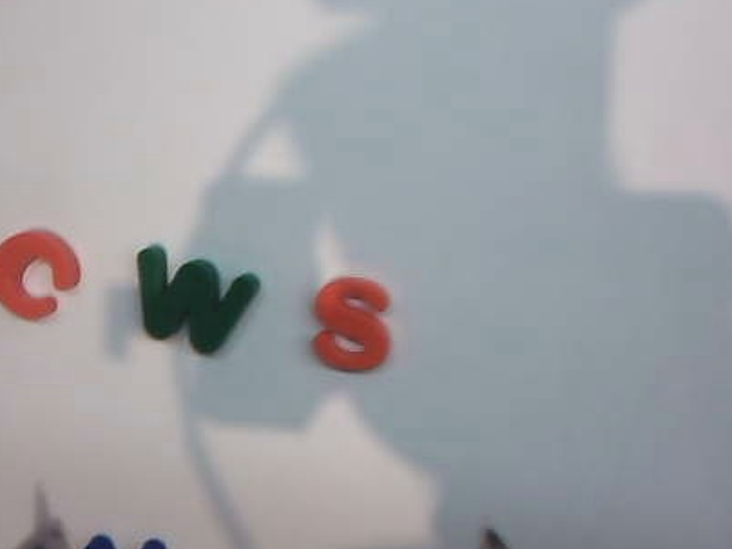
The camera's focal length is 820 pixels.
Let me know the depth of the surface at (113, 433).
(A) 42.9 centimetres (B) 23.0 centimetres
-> (B)
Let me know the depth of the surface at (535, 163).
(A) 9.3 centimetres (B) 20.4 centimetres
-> (B)
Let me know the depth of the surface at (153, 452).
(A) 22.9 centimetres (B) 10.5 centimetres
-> (A)
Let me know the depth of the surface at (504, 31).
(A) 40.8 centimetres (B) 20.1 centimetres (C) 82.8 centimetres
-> (B)
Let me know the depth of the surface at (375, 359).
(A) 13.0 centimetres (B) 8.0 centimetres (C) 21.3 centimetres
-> (C)
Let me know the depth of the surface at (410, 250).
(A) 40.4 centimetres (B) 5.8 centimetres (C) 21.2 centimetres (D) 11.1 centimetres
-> (C)
